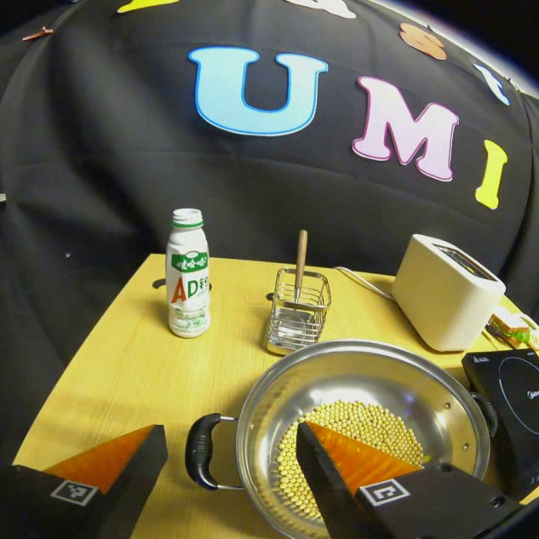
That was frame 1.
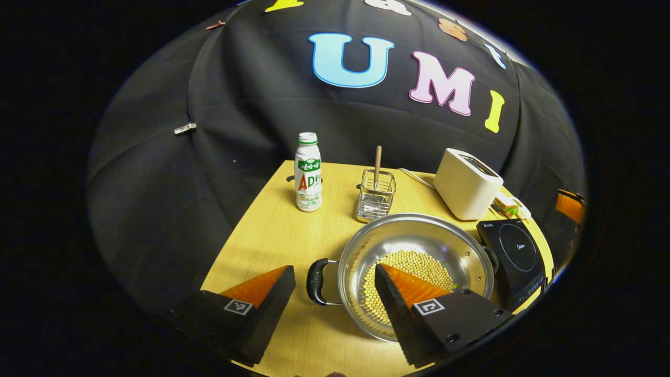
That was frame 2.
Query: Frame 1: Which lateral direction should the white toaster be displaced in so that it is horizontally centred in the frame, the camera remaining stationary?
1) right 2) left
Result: 2
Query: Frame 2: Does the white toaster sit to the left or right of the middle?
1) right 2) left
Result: 1
